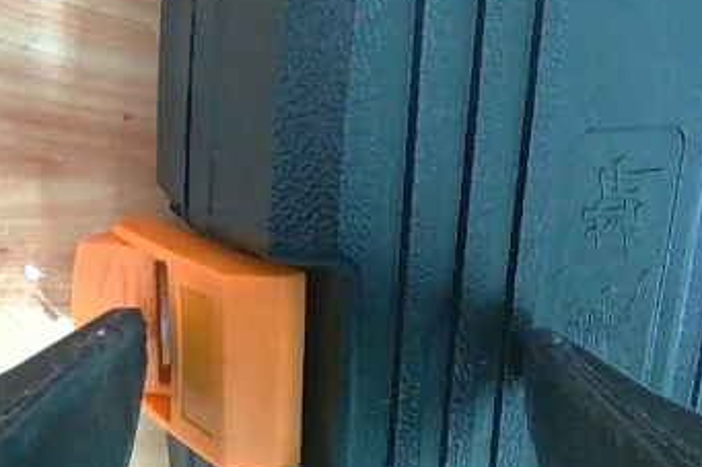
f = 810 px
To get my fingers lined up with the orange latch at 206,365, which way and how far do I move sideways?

2.0 cm left, approximately.

